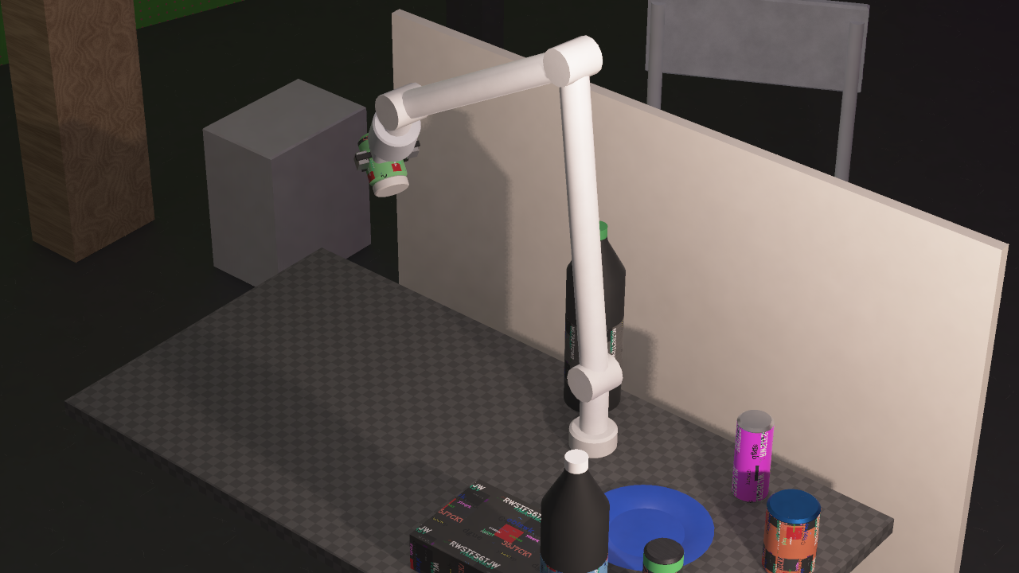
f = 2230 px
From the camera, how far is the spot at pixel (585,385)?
Roughly 3.24 m
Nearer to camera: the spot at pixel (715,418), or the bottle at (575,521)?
The bottle at (575,521)
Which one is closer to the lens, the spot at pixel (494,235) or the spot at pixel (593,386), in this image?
The spot at pixel (593,386)
